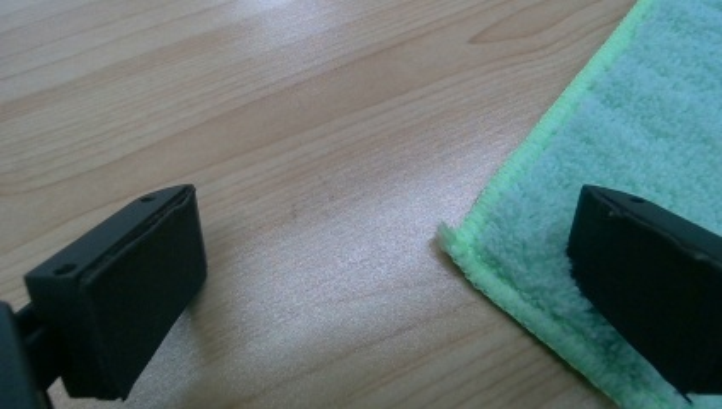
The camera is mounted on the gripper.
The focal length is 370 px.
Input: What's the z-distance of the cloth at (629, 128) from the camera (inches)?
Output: I'd estimate 4.0 inches.
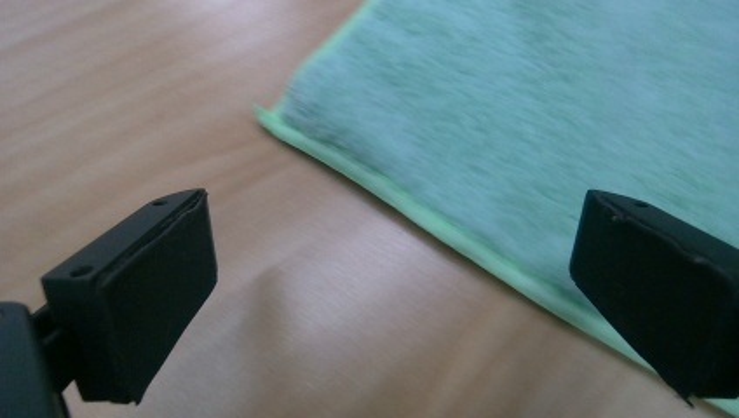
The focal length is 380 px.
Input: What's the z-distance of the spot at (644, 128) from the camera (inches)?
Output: I'd estimate 5.6 inches.
